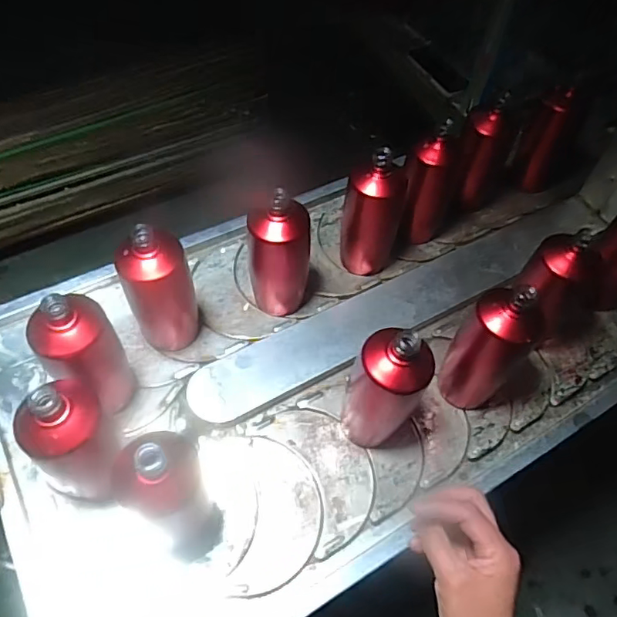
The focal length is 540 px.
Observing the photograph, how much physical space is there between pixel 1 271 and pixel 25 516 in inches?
47.92

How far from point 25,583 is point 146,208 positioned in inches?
51.37

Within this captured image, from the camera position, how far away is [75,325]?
0.558 meters

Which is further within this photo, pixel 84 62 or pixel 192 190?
pixel 192 190

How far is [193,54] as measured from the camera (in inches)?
59.65

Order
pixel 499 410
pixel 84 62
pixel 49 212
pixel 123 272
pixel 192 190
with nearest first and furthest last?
1. pixel 123 272
2. pixel 499 410
3. pixel 84 62
4. pixel 49 212
5. pixel 192 190

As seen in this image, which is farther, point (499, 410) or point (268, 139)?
point (268, 139)

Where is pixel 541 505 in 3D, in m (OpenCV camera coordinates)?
(0.561, 0.476, 1.295)

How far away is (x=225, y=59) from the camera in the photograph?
1.559 m

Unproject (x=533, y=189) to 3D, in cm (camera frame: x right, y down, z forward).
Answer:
(40.8, -21.6, 97.4)

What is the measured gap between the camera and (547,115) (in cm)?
86.5

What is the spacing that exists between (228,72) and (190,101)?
0.465 feet

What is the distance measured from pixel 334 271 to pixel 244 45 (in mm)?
1041

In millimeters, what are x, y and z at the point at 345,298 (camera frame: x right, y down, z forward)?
(56, -16, 804)

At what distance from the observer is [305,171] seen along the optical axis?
6.274ft

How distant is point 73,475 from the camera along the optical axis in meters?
0.562

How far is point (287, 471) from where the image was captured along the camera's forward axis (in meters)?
0.656

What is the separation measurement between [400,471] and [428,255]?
1.196ft

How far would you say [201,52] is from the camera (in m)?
1.526

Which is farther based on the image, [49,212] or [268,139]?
[268,139]

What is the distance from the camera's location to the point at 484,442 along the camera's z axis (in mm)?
690

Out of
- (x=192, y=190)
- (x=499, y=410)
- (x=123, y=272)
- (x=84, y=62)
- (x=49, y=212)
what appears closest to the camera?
(x=123, y=272)

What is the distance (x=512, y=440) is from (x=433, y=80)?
0.798 meters
